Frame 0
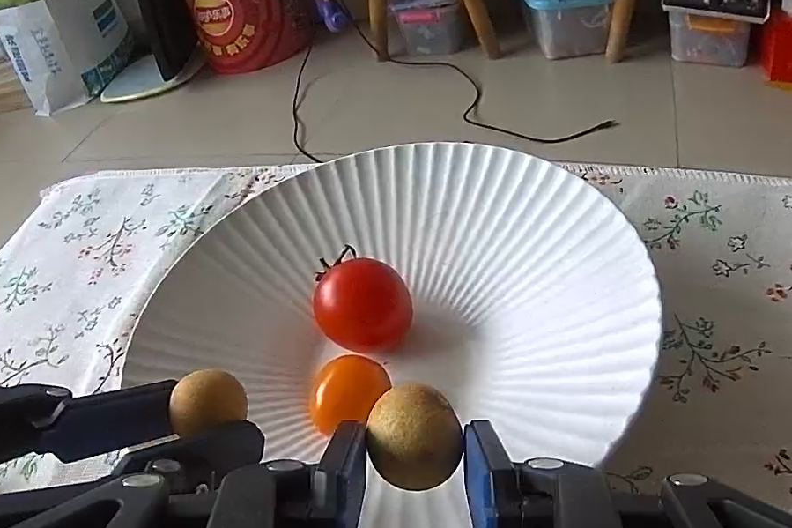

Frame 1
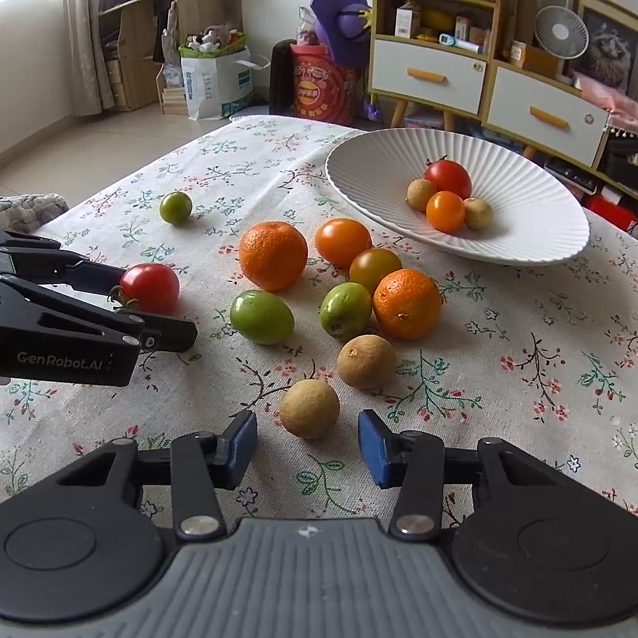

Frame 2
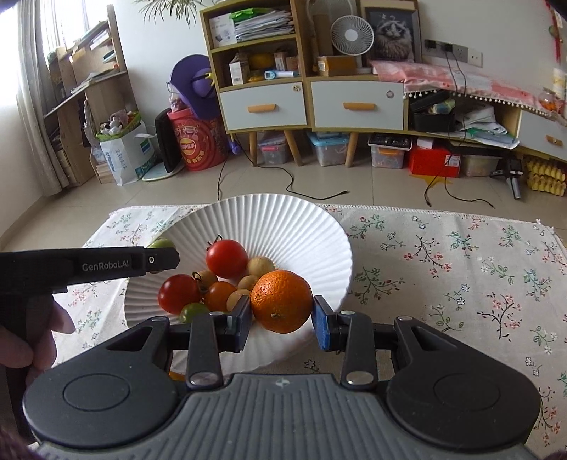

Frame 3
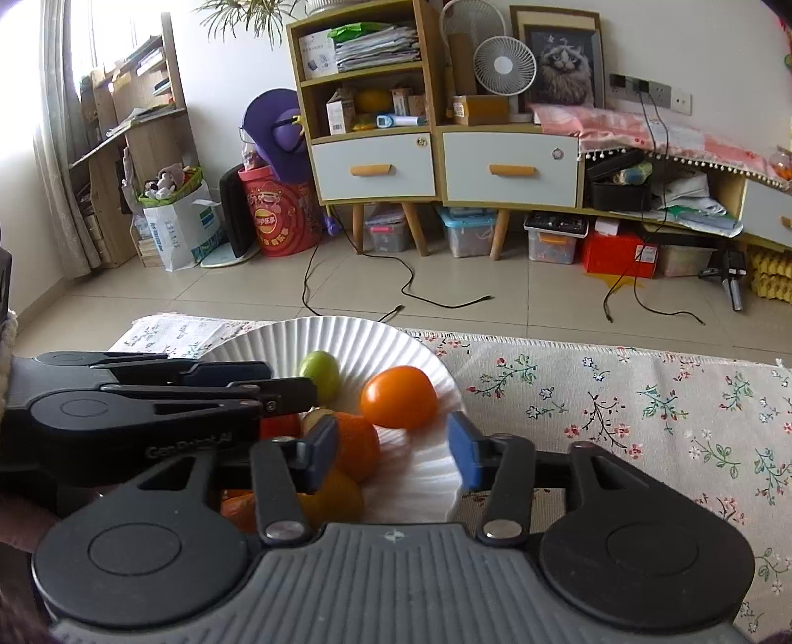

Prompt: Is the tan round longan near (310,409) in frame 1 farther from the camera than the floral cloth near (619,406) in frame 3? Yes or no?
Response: no

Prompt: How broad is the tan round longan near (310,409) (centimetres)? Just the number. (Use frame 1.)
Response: 2.7

